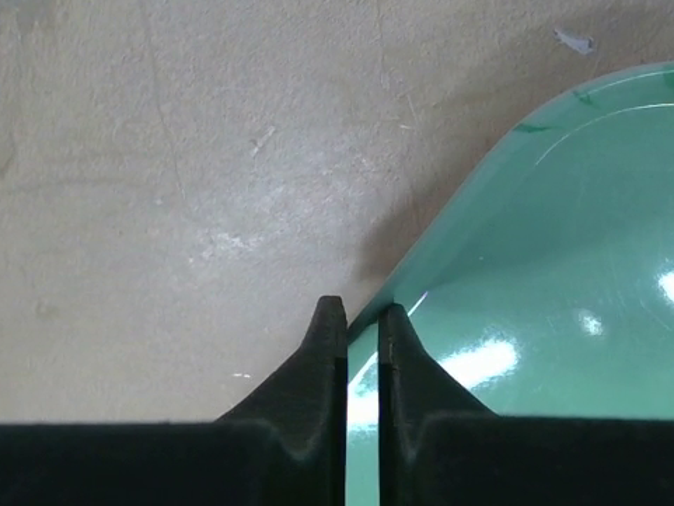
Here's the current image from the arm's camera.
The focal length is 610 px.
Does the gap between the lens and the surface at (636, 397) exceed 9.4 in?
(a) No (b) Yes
(a) No

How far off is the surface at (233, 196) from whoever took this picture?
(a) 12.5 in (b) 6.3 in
(b) 6.3 in

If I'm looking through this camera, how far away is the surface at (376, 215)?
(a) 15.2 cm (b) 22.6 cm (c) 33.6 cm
(a) 15.2 cm

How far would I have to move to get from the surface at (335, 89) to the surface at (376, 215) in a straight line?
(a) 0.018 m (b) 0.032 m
(b) 0.032 m

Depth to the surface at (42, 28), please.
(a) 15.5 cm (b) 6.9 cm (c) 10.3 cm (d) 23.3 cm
(a) 15.5 cm

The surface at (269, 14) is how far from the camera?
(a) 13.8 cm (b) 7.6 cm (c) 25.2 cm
(a) 13.8 cm

